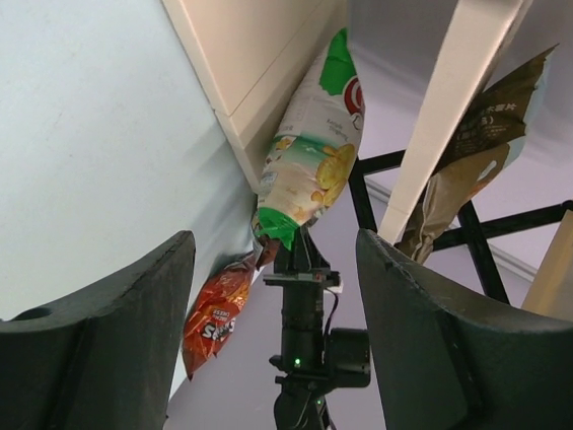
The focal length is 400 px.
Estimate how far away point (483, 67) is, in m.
0.174
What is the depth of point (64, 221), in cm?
33.1
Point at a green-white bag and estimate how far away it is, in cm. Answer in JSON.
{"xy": [311, 160], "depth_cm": 46.8}
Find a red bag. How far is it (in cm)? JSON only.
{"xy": [213, 313], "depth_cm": 69.2}
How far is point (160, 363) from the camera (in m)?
0.106
